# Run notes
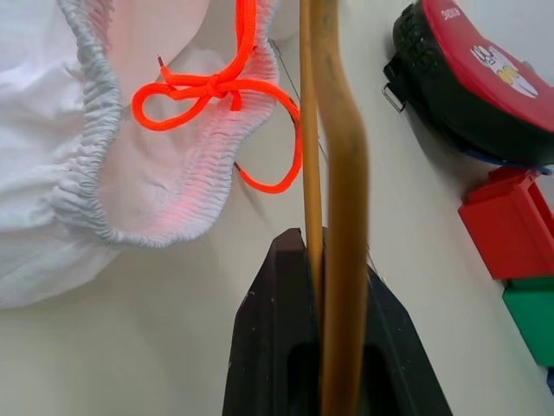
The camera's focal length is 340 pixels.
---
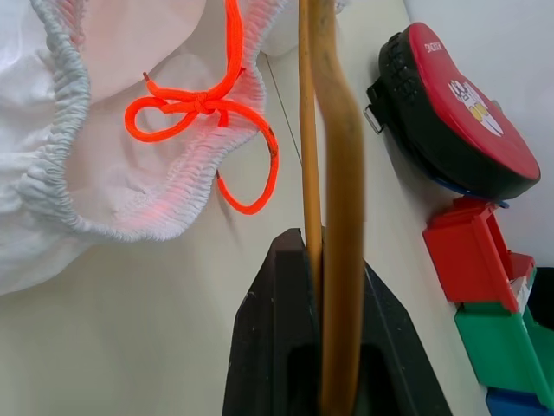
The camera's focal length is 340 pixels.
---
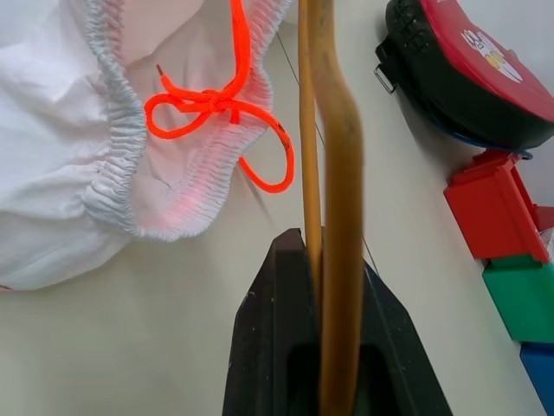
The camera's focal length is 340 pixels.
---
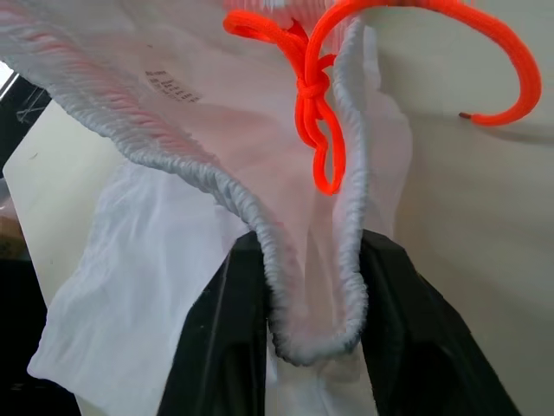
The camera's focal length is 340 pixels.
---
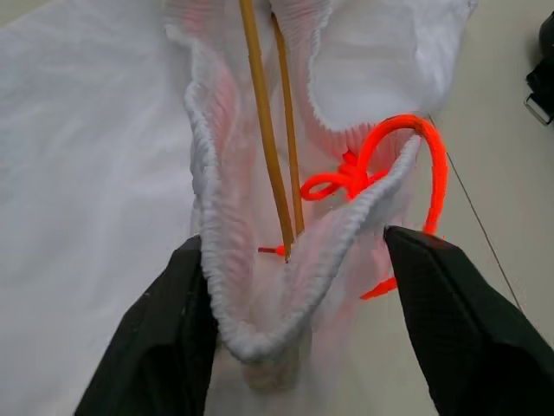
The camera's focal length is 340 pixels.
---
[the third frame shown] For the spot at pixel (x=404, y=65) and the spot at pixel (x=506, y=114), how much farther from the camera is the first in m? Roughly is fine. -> 0.06
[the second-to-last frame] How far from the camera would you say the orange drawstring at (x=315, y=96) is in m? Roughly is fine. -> 0.11
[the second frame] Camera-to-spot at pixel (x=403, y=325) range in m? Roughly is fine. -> 0.06
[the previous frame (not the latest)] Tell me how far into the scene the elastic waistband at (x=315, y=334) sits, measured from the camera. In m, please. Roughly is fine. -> 0.07
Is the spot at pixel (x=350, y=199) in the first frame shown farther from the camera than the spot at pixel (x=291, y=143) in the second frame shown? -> no
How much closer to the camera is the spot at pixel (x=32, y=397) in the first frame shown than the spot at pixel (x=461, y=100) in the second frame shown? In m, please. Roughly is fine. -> 0.24
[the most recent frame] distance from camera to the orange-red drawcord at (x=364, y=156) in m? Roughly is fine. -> 0.11
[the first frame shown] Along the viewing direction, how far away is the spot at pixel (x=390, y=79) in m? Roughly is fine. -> 0.40
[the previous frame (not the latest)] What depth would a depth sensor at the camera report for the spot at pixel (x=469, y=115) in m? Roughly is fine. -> 0.16
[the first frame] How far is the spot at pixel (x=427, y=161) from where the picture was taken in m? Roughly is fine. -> 0.40
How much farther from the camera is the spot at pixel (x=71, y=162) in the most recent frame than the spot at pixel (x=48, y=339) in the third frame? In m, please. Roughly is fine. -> 0.05
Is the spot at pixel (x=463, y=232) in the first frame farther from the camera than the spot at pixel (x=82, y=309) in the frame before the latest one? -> yes
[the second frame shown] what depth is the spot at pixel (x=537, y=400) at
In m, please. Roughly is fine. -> 0.40
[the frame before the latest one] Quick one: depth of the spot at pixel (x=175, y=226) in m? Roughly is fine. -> 0.23
